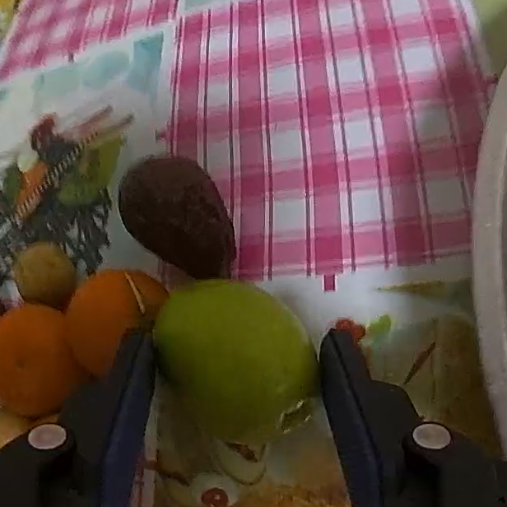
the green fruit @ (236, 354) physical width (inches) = 1.4
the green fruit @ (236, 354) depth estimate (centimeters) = 11.4
